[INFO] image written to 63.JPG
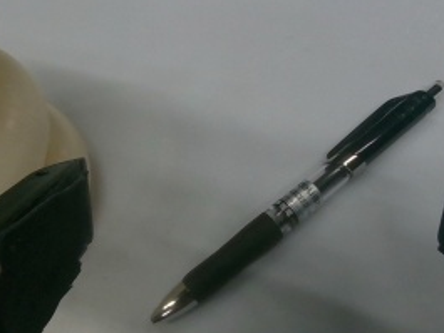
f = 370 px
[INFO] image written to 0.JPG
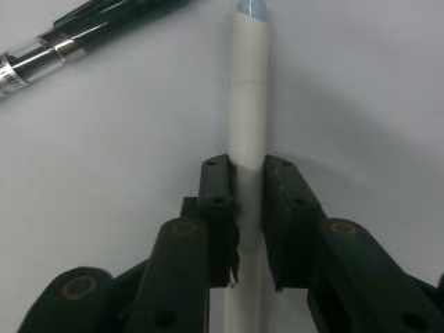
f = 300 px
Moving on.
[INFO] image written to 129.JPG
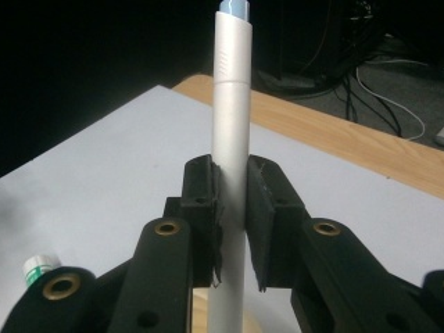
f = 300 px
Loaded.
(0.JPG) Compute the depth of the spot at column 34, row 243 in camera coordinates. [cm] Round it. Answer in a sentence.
It's about 11 centimetres away.
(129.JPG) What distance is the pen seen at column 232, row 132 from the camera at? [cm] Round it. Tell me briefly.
9 centimetres.
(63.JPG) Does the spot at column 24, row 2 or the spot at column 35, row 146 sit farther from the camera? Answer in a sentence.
The spot at column 24, row 2 is farther.
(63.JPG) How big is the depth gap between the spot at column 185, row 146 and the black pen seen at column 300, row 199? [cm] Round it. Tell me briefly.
Around 3 centimetres, I think.
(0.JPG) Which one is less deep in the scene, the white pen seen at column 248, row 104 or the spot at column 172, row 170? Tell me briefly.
the white pen seen at column 248, row 104
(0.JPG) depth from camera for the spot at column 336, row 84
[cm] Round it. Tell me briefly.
Depth: 11 centimetres.
